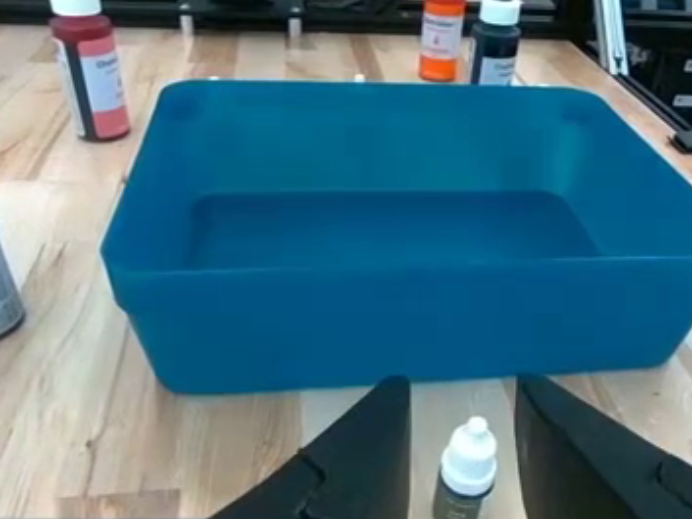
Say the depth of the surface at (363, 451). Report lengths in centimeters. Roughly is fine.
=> 7 centimetres.
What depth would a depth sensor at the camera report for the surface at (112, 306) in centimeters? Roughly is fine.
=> 31 centimetres.
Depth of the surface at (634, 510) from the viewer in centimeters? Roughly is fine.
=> 6 centimetres.
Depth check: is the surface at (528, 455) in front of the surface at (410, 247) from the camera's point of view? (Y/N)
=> Y.
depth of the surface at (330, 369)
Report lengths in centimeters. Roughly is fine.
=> 26 centimetres.
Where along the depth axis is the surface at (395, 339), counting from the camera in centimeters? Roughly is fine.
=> 25 centimetres.
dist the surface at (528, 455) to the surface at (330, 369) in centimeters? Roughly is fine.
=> 17 centimetres.
